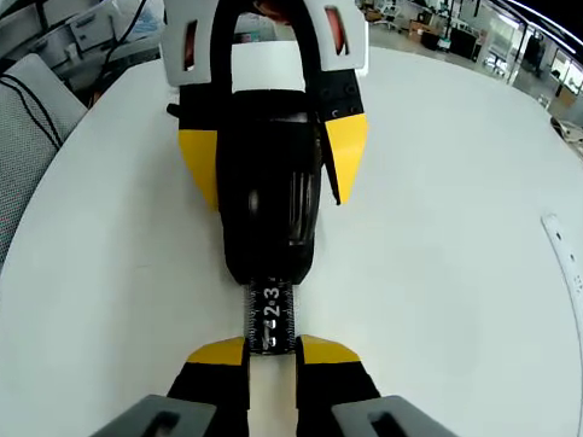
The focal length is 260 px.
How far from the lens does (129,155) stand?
0.21m

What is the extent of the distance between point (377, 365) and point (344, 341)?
2.4 cm

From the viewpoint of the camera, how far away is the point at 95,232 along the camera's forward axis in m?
0.16

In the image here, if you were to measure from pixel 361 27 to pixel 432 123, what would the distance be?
0.713ft

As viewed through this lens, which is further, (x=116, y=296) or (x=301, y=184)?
(x=116, y=296)

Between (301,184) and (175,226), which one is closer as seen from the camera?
(301,184)

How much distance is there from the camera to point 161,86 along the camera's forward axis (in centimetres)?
30.1

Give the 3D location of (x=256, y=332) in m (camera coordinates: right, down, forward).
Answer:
(-0.016, 0.054, 0.111)

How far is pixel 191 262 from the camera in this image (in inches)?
5.91

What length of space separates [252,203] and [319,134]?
41 mm

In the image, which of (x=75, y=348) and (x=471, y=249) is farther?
(x=471, y=249)

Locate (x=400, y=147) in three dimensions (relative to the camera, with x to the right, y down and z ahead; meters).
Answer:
(0.105, -0.067, 0.224)

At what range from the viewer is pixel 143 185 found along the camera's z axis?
187 mm

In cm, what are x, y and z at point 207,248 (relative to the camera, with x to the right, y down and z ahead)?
(-5.4, 1.9, 15.7)

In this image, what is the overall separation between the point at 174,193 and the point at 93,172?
0.371 feet

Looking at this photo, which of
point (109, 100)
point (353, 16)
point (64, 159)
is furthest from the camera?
point (109, 100)

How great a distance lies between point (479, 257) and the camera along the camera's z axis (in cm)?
15.7

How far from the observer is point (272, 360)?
0.12 metres

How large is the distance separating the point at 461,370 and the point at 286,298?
12.3 cm

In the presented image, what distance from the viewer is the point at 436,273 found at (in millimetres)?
151

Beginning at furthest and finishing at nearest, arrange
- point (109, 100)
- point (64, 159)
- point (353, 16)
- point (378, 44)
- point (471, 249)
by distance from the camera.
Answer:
point (378, 44), point (109, 100), point (64, 159), point (471, 249), point (353, 16)

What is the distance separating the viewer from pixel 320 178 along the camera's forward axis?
10.7 centimetres

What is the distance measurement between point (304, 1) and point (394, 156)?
163 mm
